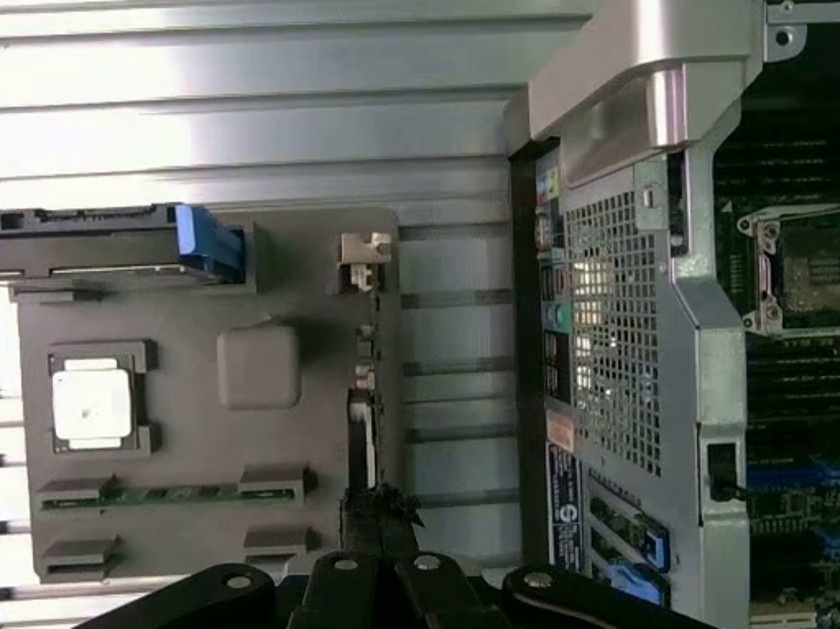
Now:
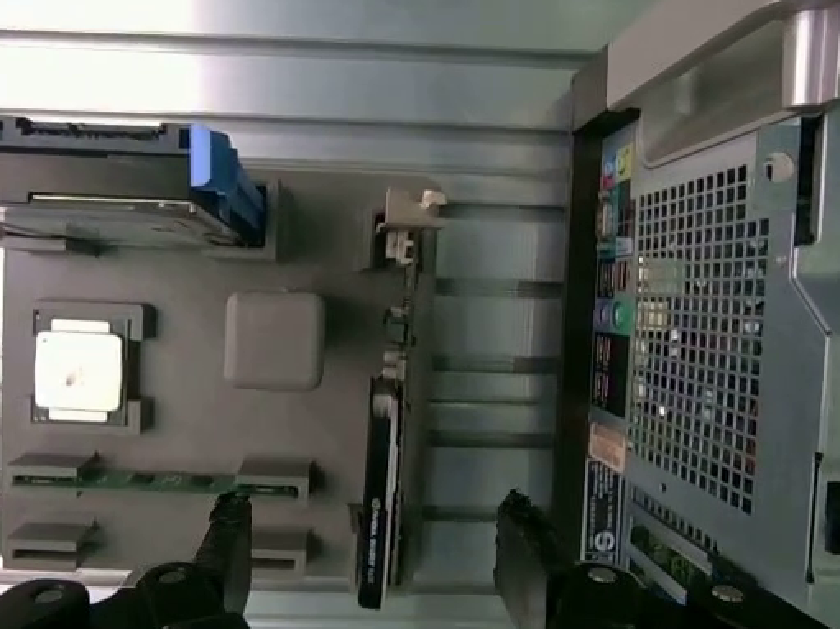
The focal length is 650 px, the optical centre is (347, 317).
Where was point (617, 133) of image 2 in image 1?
[546, 156]
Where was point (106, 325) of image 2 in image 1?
[113, 362]
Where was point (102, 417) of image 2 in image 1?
[117, 443]
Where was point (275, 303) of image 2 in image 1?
[256, 338]
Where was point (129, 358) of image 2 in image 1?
[135, 389]
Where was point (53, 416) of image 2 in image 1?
[73, 445]
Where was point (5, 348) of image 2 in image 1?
[25, 390]
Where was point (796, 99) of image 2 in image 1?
[659, 140]
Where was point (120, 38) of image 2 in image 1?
[104, 106]
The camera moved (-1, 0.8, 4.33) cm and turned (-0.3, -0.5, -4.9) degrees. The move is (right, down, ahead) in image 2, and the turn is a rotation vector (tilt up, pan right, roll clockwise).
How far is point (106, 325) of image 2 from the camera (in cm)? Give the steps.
Same point in image 1: (113, 362)
Lens distortion: small
Corrected for the turn = (113, 362) rotated by (0.3, 0.5, 4.9) degrees = (117, 339)
Parallax in y = 339 - 325 = 14 px
Pixels from centre = 339 - 317 = 22 px
Depth = (focal length * move down - pixels from centre * move ahead) / parallax = (650 * 0.8 - 22 * 4.33) / 14 = (520 - 95.26) / 14 = 424.74 / 14 = 30.3 cm
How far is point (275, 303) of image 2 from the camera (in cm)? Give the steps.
Same point in image 1: (256, 338)
Lens distortion: small
Corrected for the turn = (256, 338) rotated by (0.3, 0.5, 4.9) degrees = (260, 327)
Parallax in y = 327 - 303 = 24 px
Pixels from centre = 327 - 317 = 10 px
Depth = (focal length * move down - pixels from centre * move ahead) / parallax = (650 * 0.8 - 10 * 4.33) / 24 = (520 - 43.3) / 24 = 476.7 / 24 = 19.9 cm
